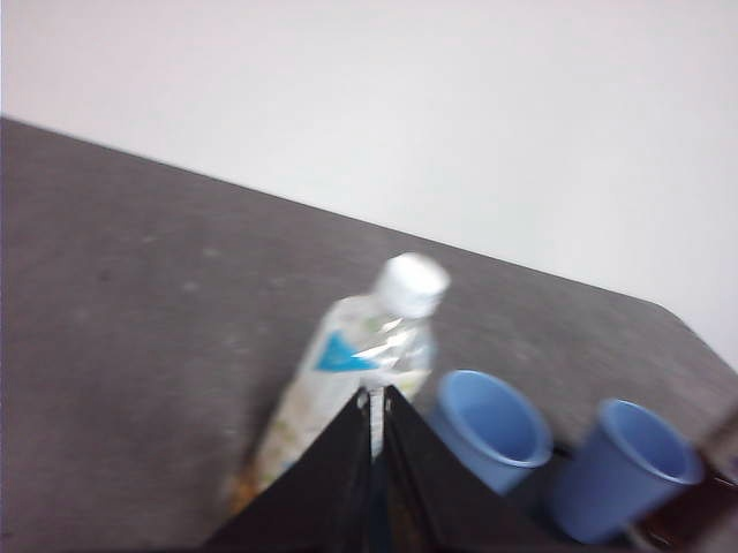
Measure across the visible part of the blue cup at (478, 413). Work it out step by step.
True size: about 8.2 cm
Endpoints: (445, 376), (529, 470)
Apparent size = sqrt((529 - 445)^2 + (470 - 376)^2) = 126 px
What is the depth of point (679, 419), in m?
0.728
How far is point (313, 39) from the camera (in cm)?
66.0
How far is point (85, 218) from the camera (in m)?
0.540
